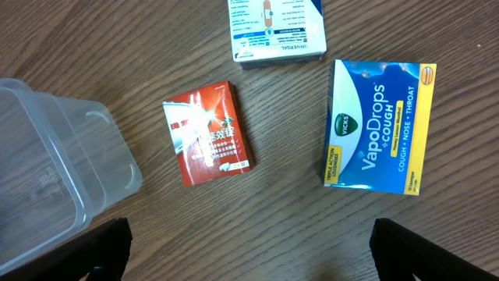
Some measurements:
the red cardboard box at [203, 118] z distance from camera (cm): 23.7
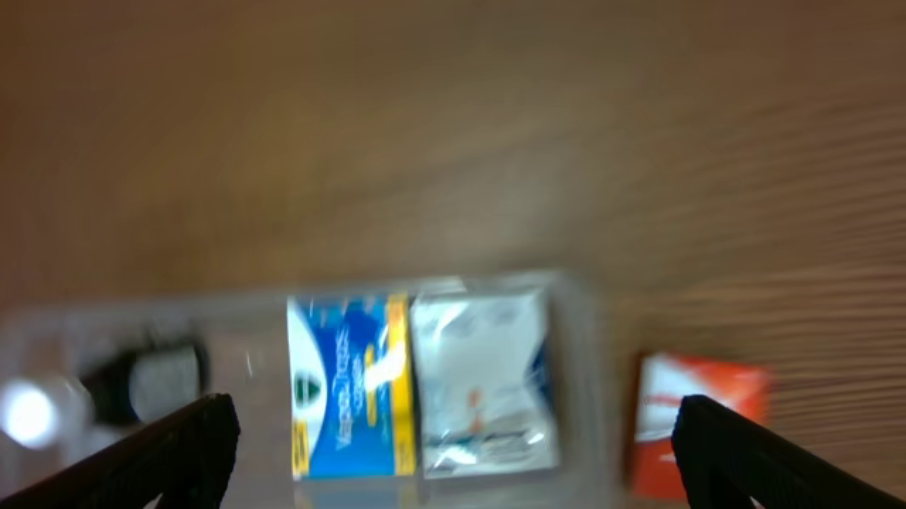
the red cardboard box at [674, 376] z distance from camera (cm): 28.2
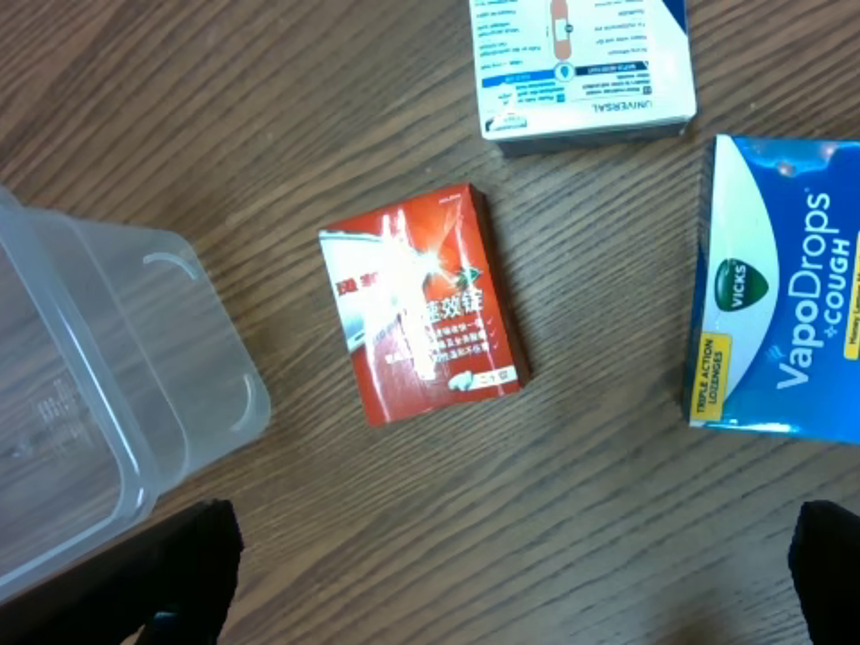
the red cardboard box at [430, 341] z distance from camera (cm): 23.8
